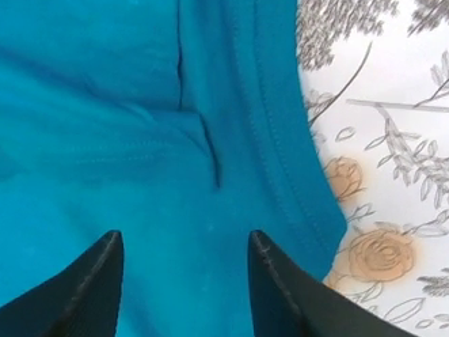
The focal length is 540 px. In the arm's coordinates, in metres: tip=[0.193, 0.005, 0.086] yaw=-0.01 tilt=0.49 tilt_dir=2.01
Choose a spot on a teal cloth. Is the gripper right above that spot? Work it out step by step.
Teal cloth: pixel (23, 44)
Going straight down, the gripper lands at: (229, 143)
Error right in the picture ≈ -0.086 m
Error up in the picture ≈ 0.037 m
Picture right, in the arm's axes = (cos(yaw), sin(yaw)) = (cos(-0.01), sin(-0.01)) = (1.000, -0.010)
Picture up, in the arm's axes = (-sin(yaw), cos(yaw)) = (0.010, 1.000)
Move = error right × picture right + error up × picture up = -0.086 × (1.000, -0.010) + 0.037 × (0.010, 1.000) = (-0.086, 0.038) m
New position = tip + move = (0.193, 0.005) + (-0.086, 0.038) = (0.107, 0.043) m
Length of the move = √((-0.086)² + 0.038²) = 0.094 m
Lined up (within 0.02 m)? 0.094 ≥ 0.02, so no
